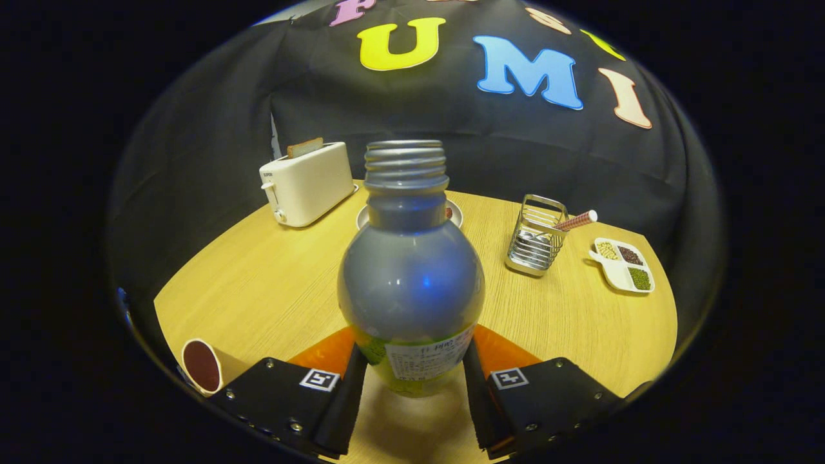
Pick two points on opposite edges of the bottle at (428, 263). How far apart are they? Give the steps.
Actual span ≈ 5.7 cm
Edge pixels: (341, 263), (481, 263)
Span in pixels = 481 - 341 = 140 px
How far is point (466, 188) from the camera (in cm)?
63.9
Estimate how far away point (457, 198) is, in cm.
47.5
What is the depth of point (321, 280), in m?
0.30
